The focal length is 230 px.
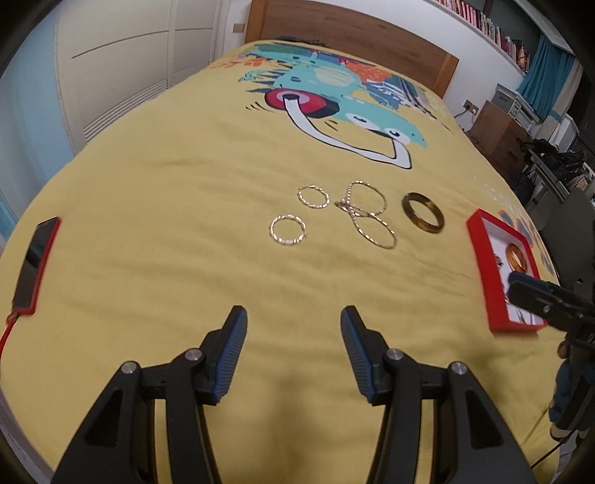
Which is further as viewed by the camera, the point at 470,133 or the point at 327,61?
the point at 470,133

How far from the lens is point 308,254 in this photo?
0.763 ft

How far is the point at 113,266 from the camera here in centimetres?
18.6

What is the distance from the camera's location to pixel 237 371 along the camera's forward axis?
16.2 cm

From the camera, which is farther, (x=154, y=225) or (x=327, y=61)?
(x=327, y=61)

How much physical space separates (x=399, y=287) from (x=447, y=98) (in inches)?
79.27

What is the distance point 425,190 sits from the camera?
1.131ft

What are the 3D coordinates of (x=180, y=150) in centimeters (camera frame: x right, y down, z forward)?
(-18.0, -15.8, 30.3)

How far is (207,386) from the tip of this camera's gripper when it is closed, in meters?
0.07

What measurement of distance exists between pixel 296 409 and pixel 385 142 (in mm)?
478

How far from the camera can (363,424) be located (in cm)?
15.0

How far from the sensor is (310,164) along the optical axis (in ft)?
1.04

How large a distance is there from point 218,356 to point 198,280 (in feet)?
0.44

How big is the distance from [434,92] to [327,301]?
1935 millimetres

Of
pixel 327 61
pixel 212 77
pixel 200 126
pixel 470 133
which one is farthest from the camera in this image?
pixel 470 133

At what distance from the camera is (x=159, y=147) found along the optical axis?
0.31m

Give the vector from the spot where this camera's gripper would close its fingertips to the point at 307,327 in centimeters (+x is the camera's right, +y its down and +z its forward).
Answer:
(1.1, 3.2, 6.2)

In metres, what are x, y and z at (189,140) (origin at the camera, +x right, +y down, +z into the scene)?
(-0.177, -0.186, 0.322)

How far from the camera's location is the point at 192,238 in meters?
0.22

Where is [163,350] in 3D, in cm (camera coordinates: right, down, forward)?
(-11.1, 8.3, 15.6)

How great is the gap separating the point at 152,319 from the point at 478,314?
0.38 meters

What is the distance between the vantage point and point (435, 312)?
22.1 cm

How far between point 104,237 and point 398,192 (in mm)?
413

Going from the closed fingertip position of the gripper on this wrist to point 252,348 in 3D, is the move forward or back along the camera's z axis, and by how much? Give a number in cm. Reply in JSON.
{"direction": "forward", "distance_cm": 4.3}

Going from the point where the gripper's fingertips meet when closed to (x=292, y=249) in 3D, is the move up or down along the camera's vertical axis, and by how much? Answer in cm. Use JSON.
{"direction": "up", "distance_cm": 3.6}

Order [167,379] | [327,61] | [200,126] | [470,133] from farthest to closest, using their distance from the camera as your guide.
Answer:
[470,133] → [327,61] → [200,126] → [167,379]

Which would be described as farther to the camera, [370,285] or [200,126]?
[200,126]
